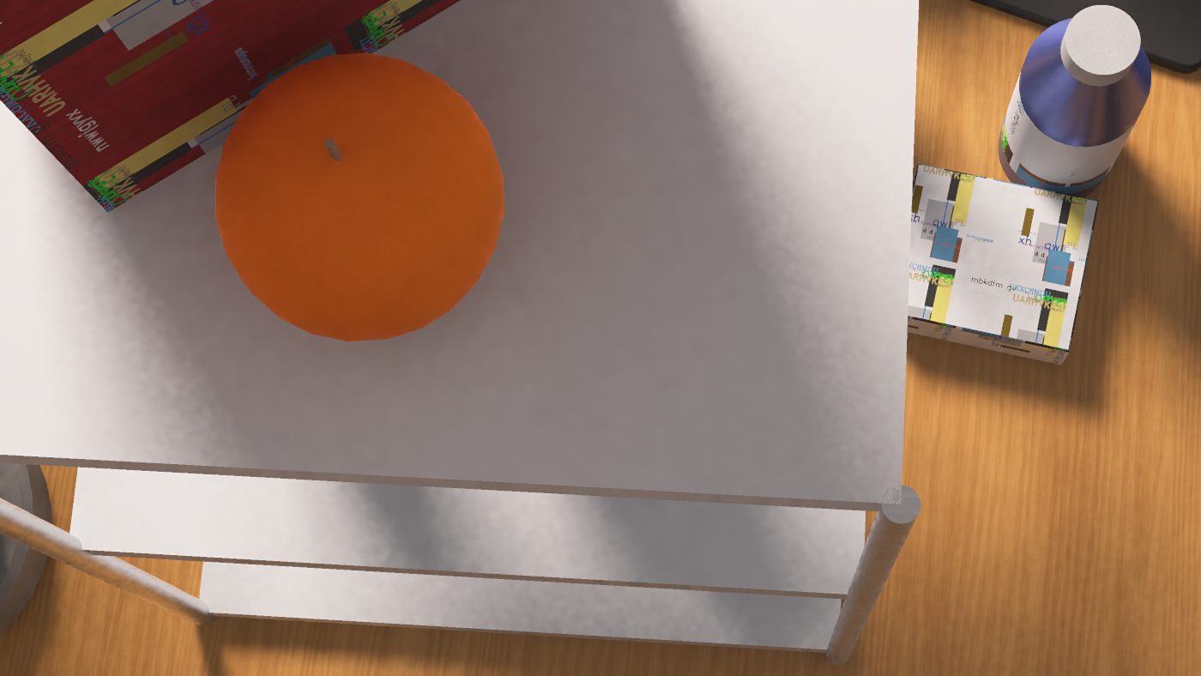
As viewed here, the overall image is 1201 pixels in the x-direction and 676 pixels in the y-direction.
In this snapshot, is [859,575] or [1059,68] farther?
[1059,68]

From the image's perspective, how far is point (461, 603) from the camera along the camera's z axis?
97.2cm

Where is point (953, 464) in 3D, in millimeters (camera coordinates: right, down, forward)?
(158, 57, 987)

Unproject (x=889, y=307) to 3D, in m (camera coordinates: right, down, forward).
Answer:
(0.078, -0.008, 0.593)

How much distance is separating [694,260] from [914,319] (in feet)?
1.30

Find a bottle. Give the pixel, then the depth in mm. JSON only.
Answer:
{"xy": [1075, 102], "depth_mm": 908}

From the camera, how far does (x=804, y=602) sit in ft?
3.16

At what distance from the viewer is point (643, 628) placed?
3.164ft

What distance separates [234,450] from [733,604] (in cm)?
41.0

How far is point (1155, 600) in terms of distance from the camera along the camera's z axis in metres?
0.97

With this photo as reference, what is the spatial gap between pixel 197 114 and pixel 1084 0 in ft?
1.83

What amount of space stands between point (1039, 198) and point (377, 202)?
514mm

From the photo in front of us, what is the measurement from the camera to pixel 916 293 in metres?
0.98

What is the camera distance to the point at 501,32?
2.030ft

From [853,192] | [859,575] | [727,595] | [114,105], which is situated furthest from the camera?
[727,595]

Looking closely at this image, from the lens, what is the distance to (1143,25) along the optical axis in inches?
40.22

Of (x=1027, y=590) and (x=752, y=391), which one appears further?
(x=1027, y=590)

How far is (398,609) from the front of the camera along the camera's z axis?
973 mm
